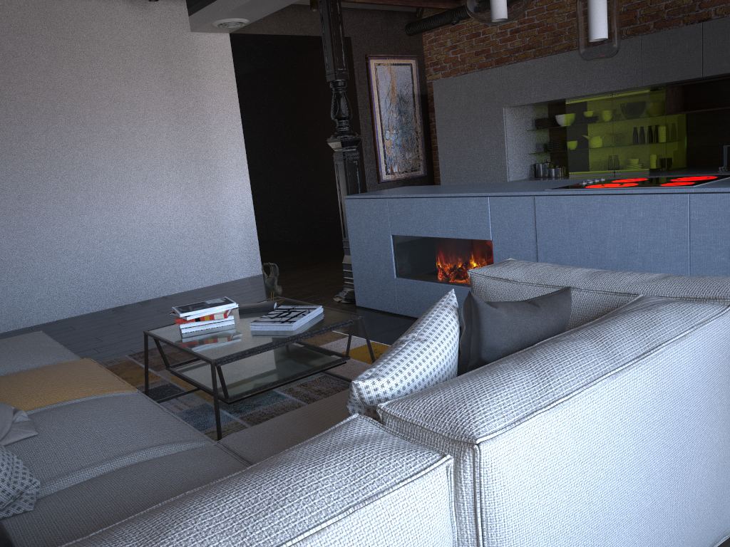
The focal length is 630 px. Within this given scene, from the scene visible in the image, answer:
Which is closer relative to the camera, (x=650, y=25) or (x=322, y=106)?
(x=650, y=25)

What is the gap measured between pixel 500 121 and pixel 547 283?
14.4ft

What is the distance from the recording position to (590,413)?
1.25 m

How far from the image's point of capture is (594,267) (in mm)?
3108

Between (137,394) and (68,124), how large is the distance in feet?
12.8

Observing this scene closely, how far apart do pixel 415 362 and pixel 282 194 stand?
7.77 metres

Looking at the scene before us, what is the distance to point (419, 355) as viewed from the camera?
4.57 feet

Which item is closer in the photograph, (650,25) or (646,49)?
(646,49)

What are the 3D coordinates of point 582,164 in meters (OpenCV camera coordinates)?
(2.06, -1.07, 5.99)

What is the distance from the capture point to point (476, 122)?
6450 mm

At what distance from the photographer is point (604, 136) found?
575 centimetres

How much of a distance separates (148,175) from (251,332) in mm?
3569

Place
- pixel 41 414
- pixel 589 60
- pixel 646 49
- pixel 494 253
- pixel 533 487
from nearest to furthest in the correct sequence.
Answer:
pixel 533 487, pixel 41 414, pixel 589 60, pixel 494 253, pixel 646 49

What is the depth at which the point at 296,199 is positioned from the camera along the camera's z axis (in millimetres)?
8658

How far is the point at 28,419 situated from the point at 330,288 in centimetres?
369

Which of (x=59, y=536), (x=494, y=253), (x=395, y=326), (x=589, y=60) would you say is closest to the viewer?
(x=59, y=536)

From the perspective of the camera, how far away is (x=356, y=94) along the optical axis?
7.21 m

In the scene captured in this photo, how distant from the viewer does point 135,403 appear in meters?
2.16

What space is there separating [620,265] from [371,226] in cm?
187

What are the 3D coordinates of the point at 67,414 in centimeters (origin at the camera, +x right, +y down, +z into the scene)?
(-95, 44, 201)

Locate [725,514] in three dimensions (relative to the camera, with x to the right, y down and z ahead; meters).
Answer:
(0.94, 0.62, 1.65)

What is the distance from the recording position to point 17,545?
4.34ft

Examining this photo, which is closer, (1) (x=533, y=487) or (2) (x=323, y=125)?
(1) (x=533, y=487)
